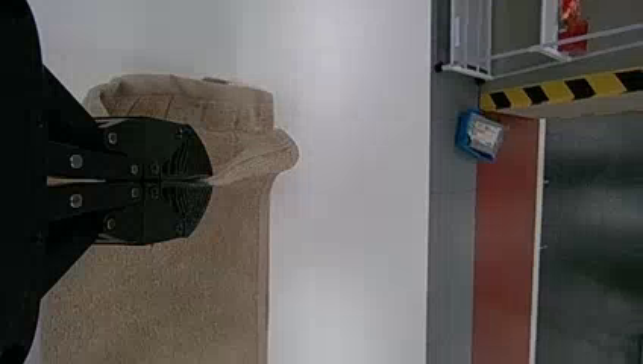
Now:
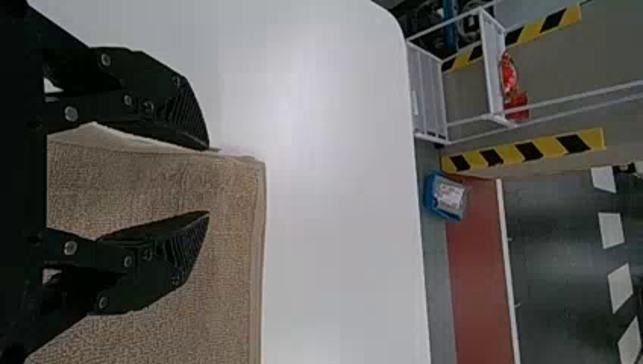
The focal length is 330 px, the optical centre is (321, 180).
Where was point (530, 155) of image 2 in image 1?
[580, 93]
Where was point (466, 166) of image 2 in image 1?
[506, 103]
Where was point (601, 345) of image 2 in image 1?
[628, 290]
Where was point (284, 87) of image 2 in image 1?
[295, 21]
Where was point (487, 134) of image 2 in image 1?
[535, 68]
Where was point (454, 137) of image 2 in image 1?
[497, 71]
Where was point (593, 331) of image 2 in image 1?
[622, 277]
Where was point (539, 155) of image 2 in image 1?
[591, 93]
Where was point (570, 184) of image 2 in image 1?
[629, 126]
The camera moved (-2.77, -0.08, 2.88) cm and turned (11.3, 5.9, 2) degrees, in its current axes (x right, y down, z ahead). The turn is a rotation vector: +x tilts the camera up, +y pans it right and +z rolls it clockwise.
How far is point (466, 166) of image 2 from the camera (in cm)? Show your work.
Same point in image 1: (506, 103)
Lens distortion: small
Corrected for the turn = (506, 103) rotated by (-11.3, -5.9, -2) degrees = (458, 166)
Shift in x = 458 − 466 = -8 px, too small to triangulate
Depth by eye ≈ 198.4 cm
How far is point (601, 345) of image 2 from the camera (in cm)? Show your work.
Same point in image 1: (628, 290)
Lens distortion: small
Corrected for the turn = (628, 290) rotated by (-11.3, -5.9, -2) degrees = (596, 344)
Shift in x = 596 − 601 = -5 px, too small to triangulate
Depth by eye ≈ 410.0 cm
